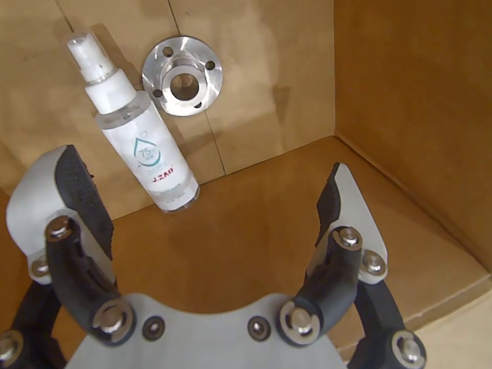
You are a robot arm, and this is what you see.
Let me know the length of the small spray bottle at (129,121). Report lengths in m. Lengthwise, the small spray bottle at (129,121) comes in at around 0.14 metres.
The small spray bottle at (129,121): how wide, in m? A grasp on the small spray bottle at (129,121) requires a jaw opening of about 0.04 metres.
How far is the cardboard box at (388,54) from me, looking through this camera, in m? The estimated depth of the cardboard box at (388,54) from the camera is 0.14 metres.
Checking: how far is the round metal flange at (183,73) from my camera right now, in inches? The round metal flange at (183,73) is at a depth of 6 inches.
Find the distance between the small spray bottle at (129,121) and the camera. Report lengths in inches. The estimated depth of the small spray bottle at (129,121) from the camera is 6 inches.
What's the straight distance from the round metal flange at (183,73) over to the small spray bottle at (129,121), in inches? The 3D distance between the round metal flange at (183,73) and the small spray bottle at (129,121) comes to 2 inches.
